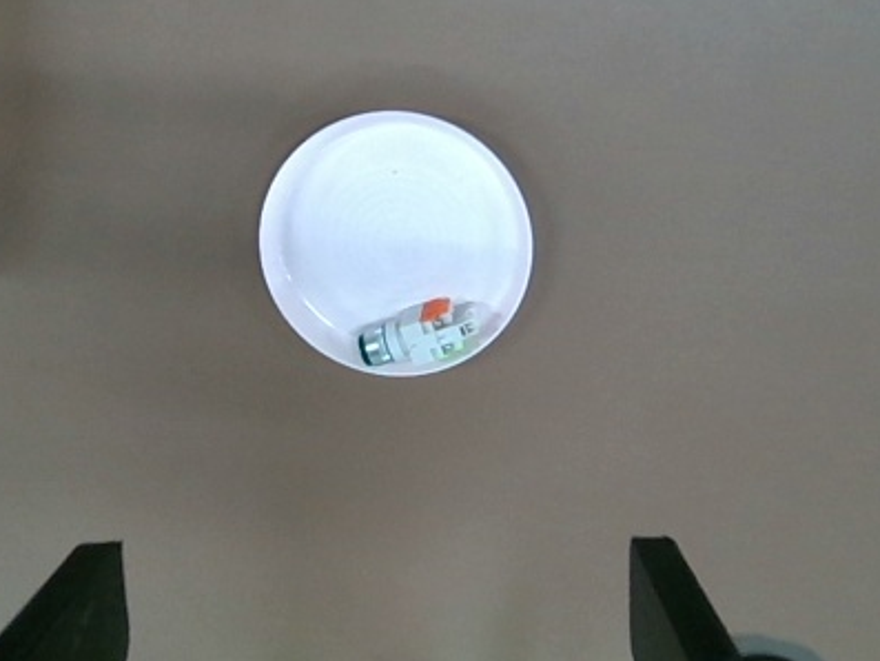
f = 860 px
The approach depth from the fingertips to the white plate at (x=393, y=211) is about 42.2 cm.
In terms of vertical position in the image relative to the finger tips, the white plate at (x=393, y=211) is further up.
